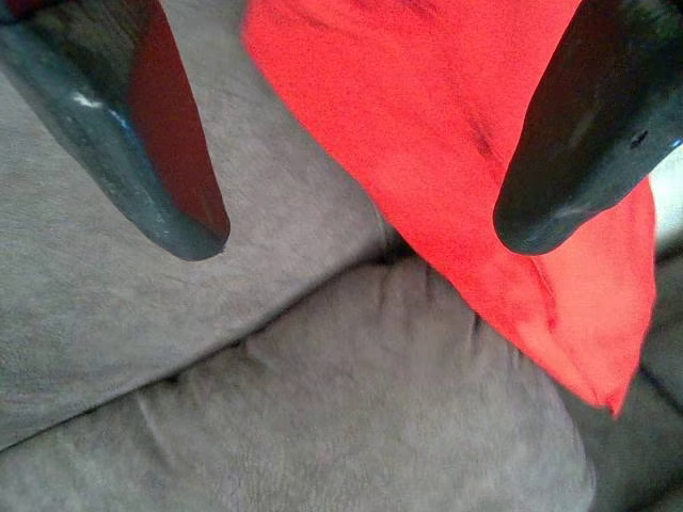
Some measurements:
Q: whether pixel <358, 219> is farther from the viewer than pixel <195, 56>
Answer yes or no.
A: yes
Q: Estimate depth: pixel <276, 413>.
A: around 10.2 inches
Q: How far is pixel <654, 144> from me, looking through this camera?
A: around 2.4 inches
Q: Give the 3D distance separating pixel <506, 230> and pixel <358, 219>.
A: around 7.2 inches
